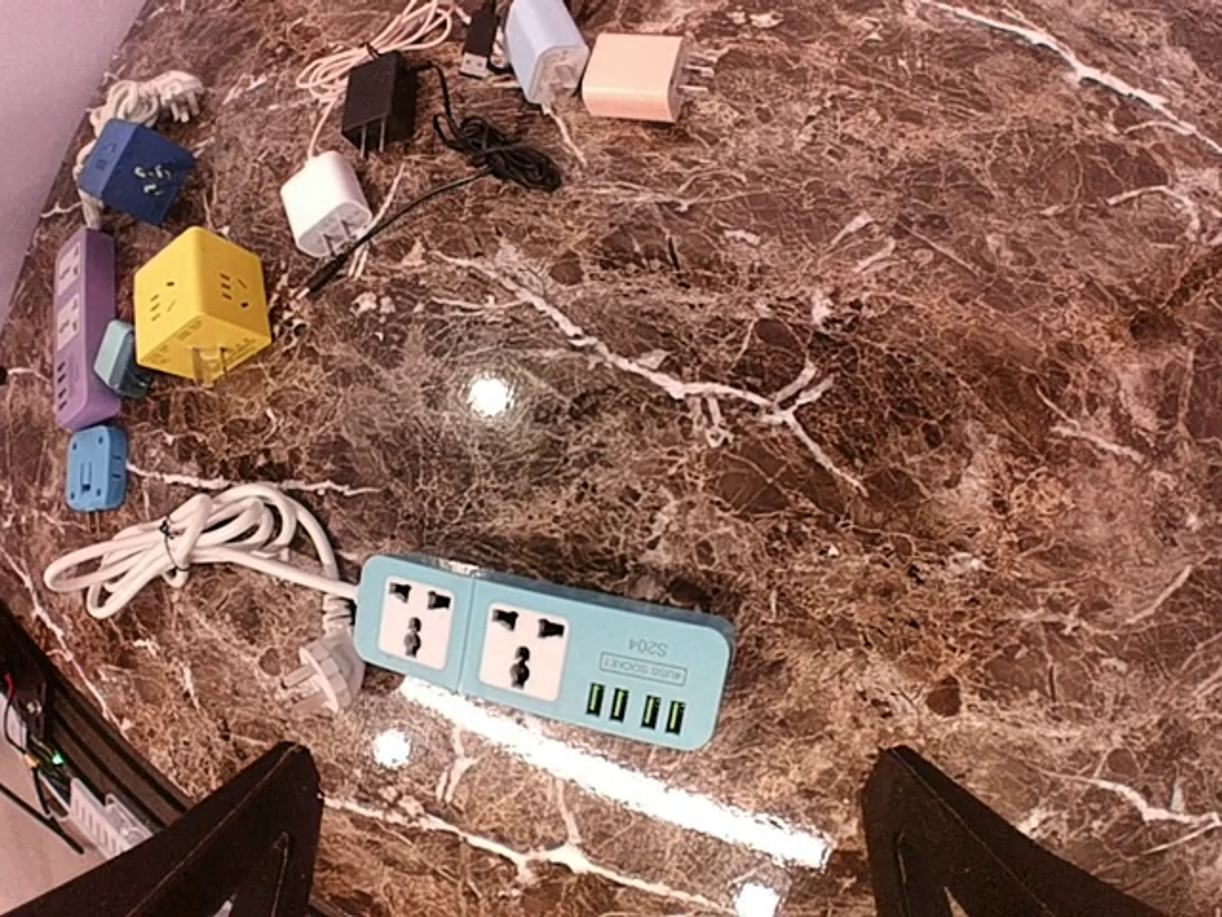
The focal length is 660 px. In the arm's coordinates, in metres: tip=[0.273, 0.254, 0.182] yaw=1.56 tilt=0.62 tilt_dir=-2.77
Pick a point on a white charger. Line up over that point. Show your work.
White charger: at (329, 211)
Spot straight below the gripper: (696, 650)
Error right in the image ≈ -0.180 m
Error up in the image ≈ 0.206 m
Image right, in the arm's axes = (cos(yaw), sin(yaw)) = (cos(1.56), sin(1.56)) = (0.011, 1.000)
Image up, in the arm's axes = (-sin(yaw), cos(yaw)) = (-1.000, 0.011)
Move = error right × image right + error up × image up = -0.180 × (0.011, 1.000) + 0.206 × (-1.000, 0.011) = (-0.208, -0.178) m
New position = tip + move = (0.273, 0.254) + (-0.208, -0.178) = (0.065, 0.076) m
Distance to move = √((-0.208)² + (-0.178)²) = 0.274 m
Lined up already (within 0.02 m)? 0.274 ≥ 0.02, so no
